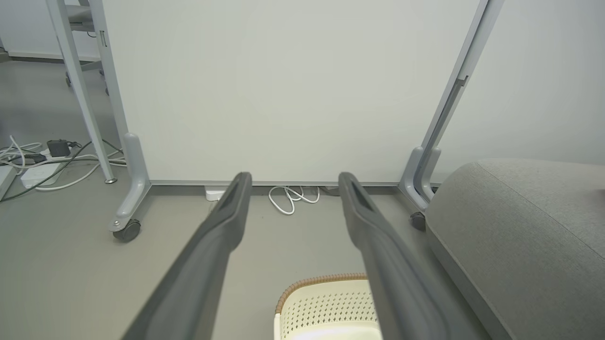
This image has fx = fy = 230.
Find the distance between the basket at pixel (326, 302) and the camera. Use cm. Around 46.7 cm.
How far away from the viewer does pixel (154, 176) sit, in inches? Pixel (154, 176) sits about 29.1 in away.
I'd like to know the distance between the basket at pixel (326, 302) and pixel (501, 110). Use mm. It comes to 889 mm.
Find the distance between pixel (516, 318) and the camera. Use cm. It's about 40.4 cm away.
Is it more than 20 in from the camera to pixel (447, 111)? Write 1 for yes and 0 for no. 1
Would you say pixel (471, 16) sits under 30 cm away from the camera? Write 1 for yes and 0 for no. 0
